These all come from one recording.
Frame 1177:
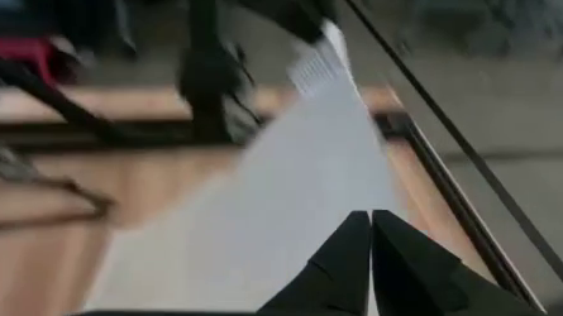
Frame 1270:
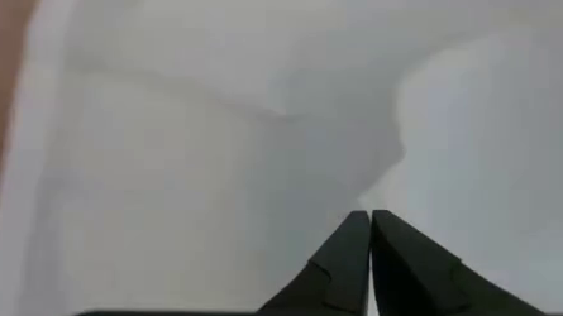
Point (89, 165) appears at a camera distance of 6.9 in.
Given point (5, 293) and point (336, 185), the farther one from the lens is point (336, 185).
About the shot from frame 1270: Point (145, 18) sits 7.5 in from the camera.
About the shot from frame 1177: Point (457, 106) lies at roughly 98.2 in from the camera.
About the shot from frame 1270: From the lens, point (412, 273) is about 2.7 in away.
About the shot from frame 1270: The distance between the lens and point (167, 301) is 7.4 in.
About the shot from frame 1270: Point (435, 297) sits 2.3 in from the camera.
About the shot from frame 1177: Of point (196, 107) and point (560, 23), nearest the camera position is point (196, 107).
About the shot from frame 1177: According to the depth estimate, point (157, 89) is 32.5 in from the camera.
